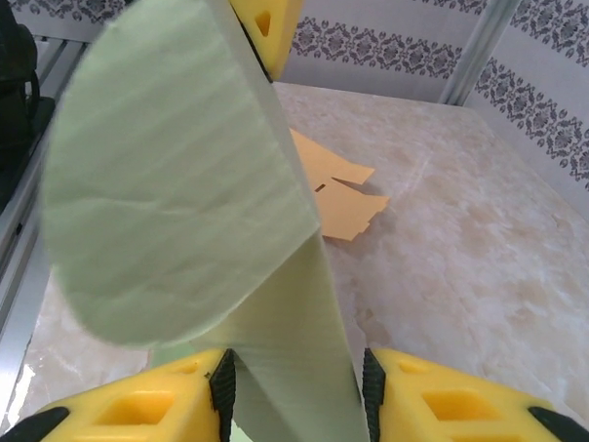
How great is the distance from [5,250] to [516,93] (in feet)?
2.67

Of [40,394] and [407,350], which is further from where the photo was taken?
[407,350]

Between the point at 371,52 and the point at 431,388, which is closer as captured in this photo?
the point at 431,388

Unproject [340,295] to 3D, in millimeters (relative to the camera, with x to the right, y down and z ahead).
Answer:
(45, 72, 374)

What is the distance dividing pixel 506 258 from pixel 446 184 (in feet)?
0.47

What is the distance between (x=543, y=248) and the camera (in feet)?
1.65

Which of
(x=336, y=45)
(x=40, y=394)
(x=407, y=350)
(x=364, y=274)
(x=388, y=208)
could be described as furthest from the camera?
(x=336, y=45)

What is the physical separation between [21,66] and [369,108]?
53.2cm

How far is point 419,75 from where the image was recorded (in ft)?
2.67

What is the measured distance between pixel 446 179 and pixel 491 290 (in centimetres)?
21.2

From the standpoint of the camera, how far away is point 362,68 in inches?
30.67

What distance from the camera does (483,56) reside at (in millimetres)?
781

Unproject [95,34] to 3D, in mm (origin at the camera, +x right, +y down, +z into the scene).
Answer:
(-335, -313, 643)

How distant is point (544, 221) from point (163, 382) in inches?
24.42

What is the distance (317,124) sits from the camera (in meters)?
0.62

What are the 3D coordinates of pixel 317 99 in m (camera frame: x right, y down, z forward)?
(0.041, -0.219, 0.690)

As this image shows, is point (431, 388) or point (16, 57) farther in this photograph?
point (16, 57)

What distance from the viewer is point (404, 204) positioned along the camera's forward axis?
51.0 cm

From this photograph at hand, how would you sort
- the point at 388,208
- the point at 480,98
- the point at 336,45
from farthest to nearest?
the point at 480,98
the point at 336,45
the point at 388,208

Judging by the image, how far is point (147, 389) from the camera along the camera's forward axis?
0.07m

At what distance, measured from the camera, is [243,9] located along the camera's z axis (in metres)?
0.11

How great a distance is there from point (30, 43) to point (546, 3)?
77.7 cm

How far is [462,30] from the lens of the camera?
0.76 meters
